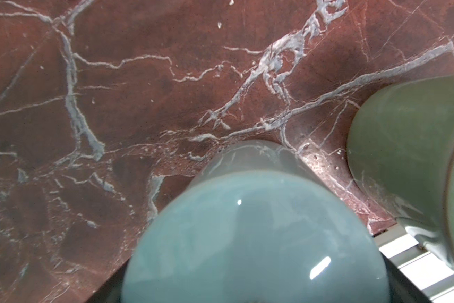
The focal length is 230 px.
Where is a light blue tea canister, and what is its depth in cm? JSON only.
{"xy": [211, 260], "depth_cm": 6.1}
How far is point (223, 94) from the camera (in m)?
0.150
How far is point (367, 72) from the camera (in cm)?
15.1
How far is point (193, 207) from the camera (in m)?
0.064
